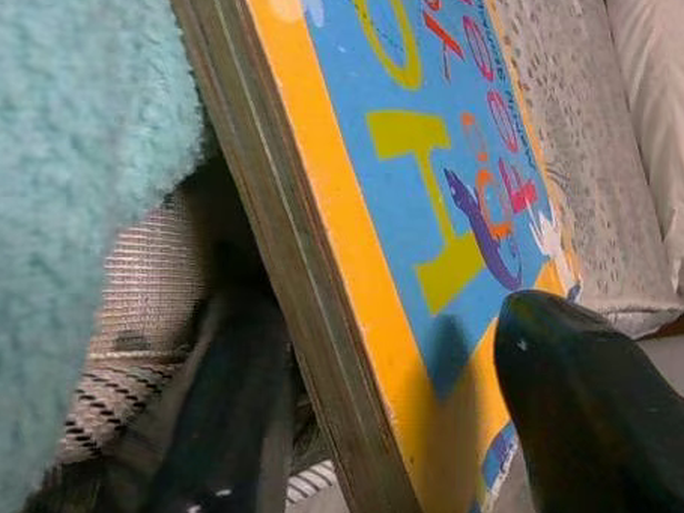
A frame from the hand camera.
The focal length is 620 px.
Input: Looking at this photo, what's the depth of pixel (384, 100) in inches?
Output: About 4.5 in
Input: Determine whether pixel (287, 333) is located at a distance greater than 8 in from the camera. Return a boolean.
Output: False
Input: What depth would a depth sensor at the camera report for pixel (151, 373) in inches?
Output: About 3.5 in
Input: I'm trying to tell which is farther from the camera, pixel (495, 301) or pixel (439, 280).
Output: Pixel (495, 301)
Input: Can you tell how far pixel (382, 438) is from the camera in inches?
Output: About 3.4 in
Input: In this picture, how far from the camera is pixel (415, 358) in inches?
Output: About 3.8 in
